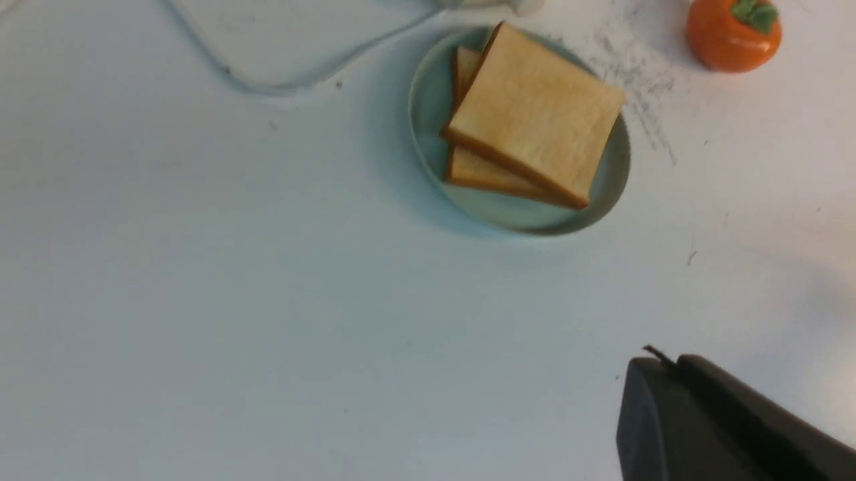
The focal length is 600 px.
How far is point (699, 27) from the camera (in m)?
0.55
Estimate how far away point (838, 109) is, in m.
0.62
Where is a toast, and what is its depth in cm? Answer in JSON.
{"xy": [536, 112], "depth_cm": 44.6}
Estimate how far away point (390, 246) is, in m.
0.41
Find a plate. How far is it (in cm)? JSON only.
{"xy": [515, 214], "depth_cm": 44.9}
